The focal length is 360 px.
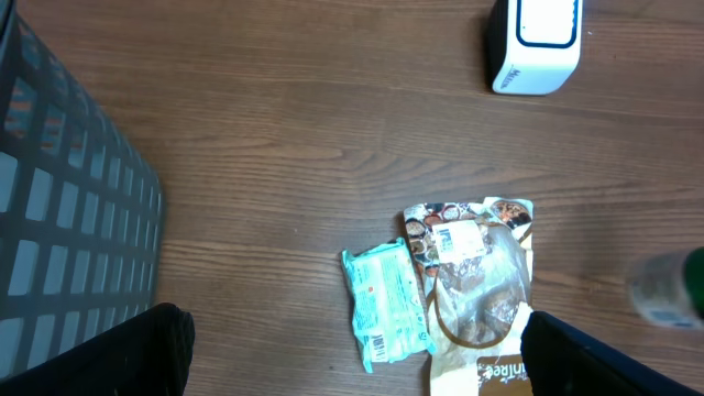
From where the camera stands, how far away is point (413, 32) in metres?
0.47

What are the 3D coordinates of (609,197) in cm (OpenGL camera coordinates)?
(31.7, 0.3, -43.9)

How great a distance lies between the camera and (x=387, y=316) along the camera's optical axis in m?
0.36

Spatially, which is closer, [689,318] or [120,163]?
[120,163]

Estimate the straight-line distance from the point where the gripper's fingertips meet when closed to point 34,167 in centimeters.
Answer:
18.4

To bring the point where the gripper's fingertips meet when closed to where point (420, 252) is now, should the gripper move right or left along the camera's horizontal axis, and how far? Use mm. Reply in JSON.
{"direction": "right", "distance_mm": 71}

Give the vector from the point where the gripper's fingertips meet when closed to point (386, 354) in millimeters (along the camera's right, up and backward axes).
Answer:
(34, -122, -263)

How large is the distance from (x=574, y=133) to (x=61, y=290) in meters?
0.54

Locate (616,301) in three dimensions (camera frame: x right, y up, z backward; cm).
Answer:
(30.2, -11.8, -40.7)

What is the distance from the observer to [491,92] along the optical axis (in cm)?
46.1

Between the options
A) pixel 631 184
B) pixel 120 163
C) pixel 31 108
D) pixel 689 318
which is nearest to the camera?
pixel 31 108

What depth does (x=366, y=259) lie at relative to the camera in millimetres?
365

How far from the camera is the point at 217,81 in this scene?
0.43 meters

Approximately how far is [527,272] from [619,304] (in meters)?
0.13

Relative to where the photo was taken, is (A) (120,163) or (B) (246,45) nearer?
(A) (120,163)

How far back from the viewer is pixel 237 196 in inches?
15.85

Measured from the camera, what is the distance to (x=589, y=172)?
0.45 m

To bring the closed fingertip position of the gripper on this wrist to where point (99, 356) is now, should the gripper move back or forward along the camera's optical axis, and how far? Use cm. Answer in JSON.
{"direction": "back", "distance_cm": 3.0}

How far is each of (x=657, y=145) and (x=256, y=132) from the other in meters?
0.51

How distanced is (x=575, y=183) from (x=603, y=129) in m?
0.09

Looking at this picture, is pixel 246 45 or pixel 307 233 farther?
pixel 246 45

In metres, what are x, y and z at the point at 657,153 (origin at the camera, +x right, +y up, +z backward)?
(0.394, 0.060, -0.460)

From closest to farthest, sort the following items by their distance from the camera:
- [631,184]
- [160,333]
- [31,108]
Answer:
[160,333] < [31,108] < [631,184]

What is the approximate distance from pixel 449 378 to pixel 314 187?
0.795ft

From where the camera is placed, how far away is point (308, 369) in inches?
14.38

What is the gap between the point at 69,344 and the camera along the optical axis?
0.680 ft

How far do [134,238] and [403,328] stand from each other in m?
0.26
